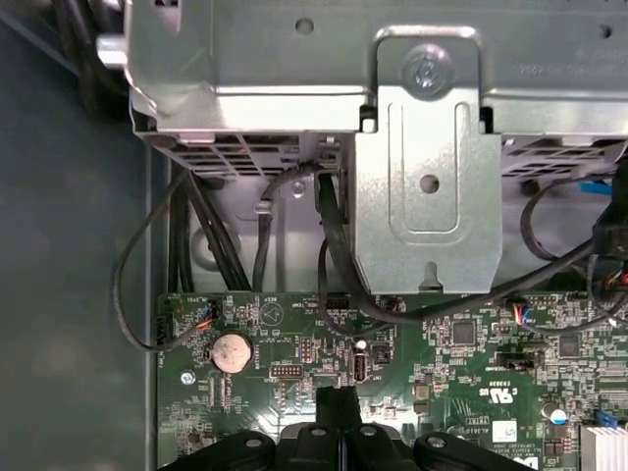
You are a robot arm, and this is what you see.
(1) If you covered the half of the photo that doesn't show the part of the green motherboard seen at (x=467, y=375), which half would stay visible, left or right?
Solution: Right.
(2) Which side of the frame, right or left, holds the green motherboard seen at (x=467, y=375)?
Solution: Right.
